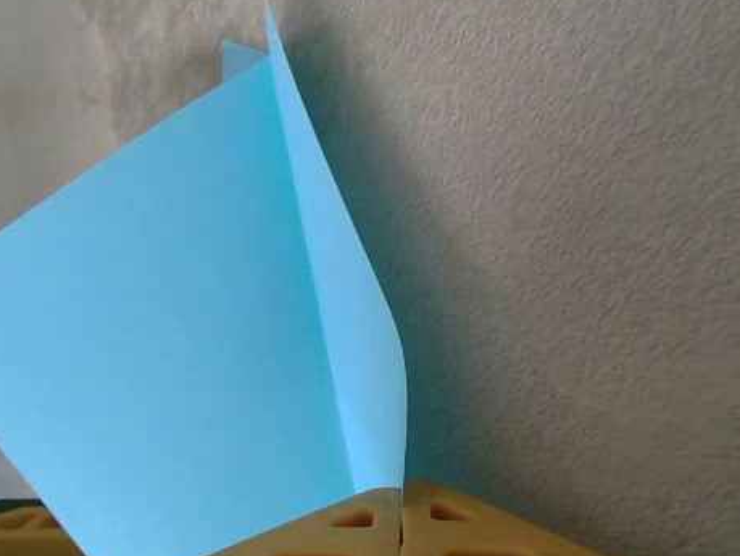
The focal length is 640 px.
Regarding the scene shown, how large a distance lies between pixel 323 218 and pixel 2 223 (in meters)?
0.26

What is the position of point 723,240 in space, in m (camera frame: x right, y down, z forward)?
(0.034, -0.004, 0.060)

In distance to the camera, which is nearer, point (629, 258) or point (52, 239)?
point (629, 258)

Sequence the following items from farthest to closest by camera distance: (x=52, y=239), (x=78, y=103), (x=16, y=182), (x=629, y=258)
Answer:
(x=16, y=182), (x=78, y=103), (x=52, y=239), (x=629, y=258)

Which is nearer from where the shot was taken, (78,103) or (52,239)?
(52,239)

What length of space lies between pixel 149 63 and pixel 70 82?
0.06 meters

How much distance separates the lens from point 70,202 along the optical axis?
109mm

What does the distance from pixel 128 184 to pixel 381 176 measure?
0.148 ft

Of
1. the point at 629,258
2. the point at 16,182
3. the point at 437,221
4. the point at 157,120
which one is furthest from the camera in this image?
the point at 16,182

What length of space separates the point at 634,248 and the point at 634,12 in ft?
0.08

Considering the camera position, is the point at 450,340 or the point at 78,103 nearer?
the point at 450,340

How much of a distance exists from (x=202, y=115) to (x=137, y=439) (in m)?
0.06

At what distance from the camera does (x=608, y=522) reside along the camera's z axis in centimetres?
7.9

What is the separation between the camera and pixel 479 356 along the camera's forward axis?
89 millimetres

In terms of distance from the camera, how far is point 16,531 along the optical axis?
18.6cm

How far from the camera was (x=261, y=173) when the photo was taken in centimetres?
10.9

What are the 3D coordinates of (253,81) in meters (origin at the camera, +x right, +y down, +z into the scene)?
(-0.019, -0.032, 0.106)

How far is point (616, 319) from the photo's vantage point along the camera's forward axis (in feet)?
0.23

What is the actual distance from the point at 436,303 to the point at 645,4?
1.89 inches

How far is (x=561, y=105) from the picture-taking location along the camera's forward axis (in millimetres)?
69

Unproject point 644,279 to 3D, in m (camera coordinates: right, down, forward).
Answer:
(0.030, 0.000, 0.067)

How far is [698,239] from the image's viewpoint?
0.06 meters

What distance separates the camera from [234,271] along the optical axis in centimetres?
11.2
